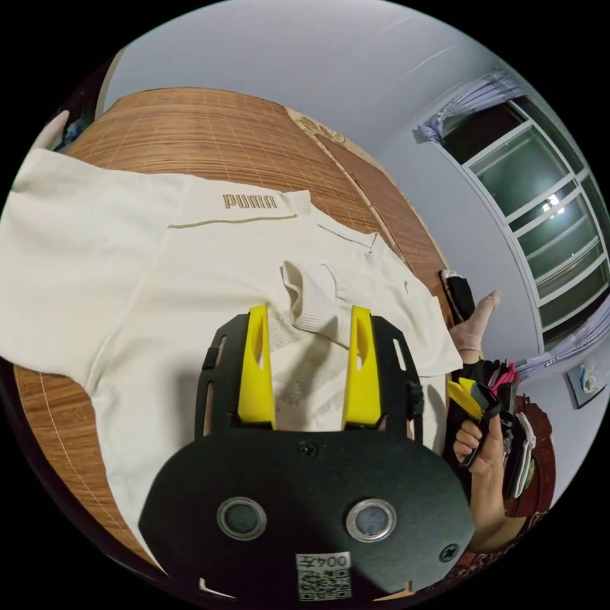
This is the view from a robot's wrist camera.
Operator: what's the real distance the surface at x=304, y=338 to the surface at x=248, y=216
Use centimeters.
Robot: 18.5
Operator: Determine whether the surface at x=428, y=307 is positioned farther from the camera than the surface at x=171, y=207.
Robot: Yes.
Operator: Not the pixel distance, the real one: how far is the surface at x=171, y=207 from the surface at x=428, y=307? Use centimeters.
Robot: 59.2
Operator: When you look at this photo, can you tell me which of the two, the surface at x=340, y=219 or the surface at x=248, y=216, is positioned farther away from the camera that took it?
Robot: surface at x=340, y=219
Operator: Depth estimate for the surface at x=315, y=351, please. Use centimeters.
Robot: 21.5
Operator: please estimate depth for the surface at x=304, y=338
Use centimeters.
Robot: 21.2
Operator: The surface at x=311, y=406 to the surface at x=340, y=219, how far? Use centimeters.
Robot: 35.3
